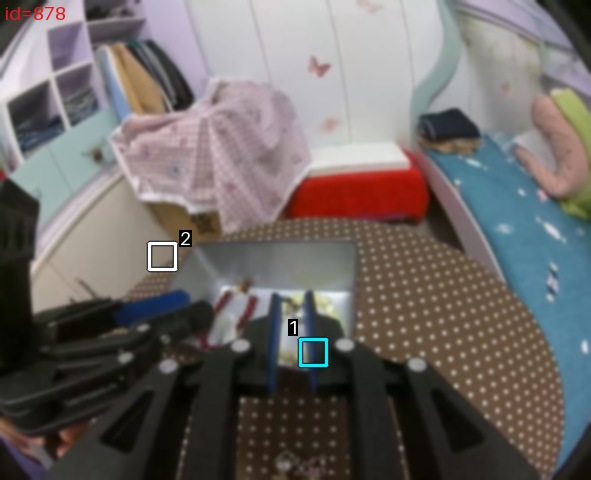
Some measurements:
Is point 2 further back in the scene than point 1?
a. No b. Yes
b

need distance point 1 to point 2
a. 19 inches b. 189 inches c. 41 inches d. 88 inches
c

